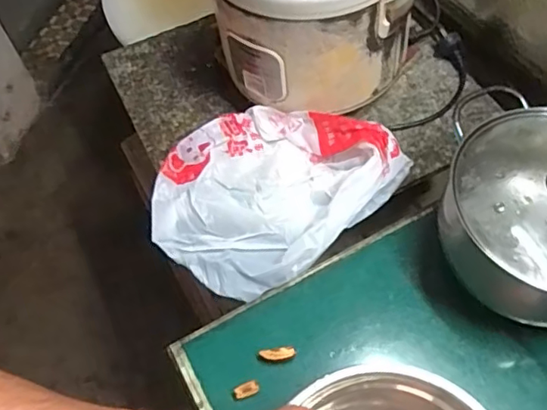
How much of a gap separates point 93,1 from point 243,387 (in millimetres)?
1908

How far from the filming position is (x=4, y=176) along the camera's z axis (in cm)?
184.4

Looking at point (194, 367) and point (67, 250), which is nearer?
point (194, 367)

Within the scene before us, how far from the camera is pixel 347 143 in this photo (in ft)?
2.39

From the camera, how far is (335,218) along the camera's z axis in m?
0.68

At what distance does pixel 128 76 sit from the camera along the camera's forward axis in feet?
2.95

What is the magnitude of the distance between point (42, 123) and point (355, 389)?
169.1 cm

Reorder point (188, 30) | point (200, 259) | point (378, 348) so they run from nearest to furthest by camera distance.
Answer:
point (378, 348)
point (200, 259)
point (188, 30)

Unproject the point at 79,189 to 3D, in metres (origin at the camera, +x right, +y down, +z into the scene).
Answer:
(-0.603, -0.048, 1.813)

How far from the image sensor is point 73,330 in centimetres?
168.7

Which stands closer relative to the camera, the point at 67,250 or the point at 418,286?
the point at 418,286

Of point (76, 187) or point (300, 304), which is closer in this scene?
point (300, 304)

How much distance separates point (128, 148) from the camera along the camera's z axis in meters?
1.05

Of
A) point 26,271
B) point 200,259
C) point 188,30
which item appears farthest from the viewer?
point 26,271

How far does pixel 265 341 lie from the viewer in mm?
615

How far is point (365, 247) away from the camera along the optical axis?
677 millimetres

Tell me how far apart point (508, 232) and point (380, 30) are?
0.30 meters

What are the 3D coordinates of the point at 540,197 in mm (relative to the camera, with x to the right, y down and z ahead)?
(261, -7, 541)

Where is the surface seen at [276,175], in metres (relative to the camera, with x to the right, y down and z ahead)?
(0.004, -0.038, 0.721)

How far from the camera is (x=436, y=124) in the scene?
78.8 cm

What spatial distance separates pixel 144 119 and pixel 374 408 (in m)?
0.54

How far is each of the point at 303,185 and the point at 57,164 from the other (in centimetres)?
134.4

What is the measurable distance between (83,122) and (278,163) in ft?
4.53
